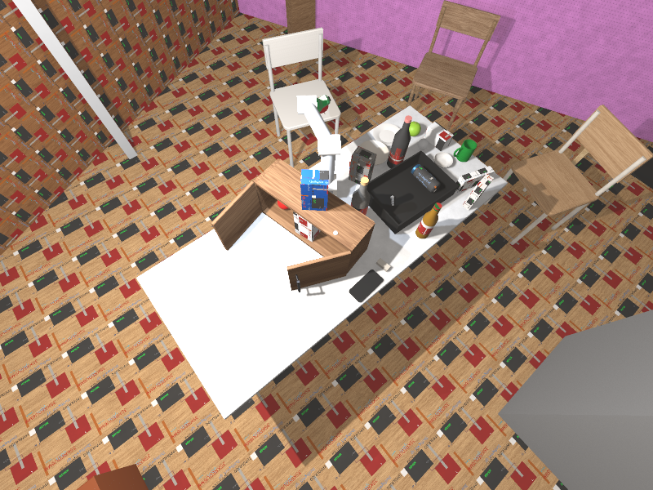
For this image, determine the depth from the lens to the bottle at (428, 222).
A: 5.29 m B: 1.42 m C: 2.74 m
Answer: B
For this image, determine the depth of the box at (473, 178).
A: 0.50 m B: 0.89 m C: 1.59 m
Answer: C
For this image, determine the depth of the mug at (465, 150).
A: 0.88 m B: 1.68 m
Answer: B
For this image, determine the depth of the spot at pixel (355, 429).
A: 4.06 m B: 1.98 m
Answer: B
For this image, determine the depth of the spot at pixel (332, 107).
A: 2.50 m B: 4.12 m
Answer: A
